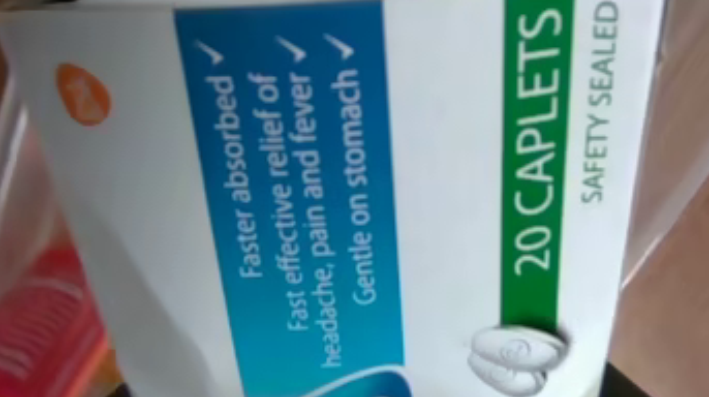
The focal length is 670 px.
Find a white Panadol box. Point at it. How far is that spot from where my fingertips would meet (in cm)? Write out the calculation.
Where the fingertips would meet: at (376, 365), depth ≈ 9.5 cm
White Panadol box: at (335, 98), depth ≈ 5.4 cm
Ahead = object depth − fingertip depth = 5.4 − 9.5 = -4.1 cm
Right of the fingertips ≈ -0.3 cm
Down from the fingertips ≈ -3.6 cm
Distance = √(ahead² + right² + down²) = √((-4.1)² + (-0.3)² + (-3.6)²) = 5.5 cm
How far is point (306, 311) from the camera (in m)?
0.062
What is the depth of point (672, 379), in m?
0.291
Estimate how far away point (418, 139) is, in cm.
5.6
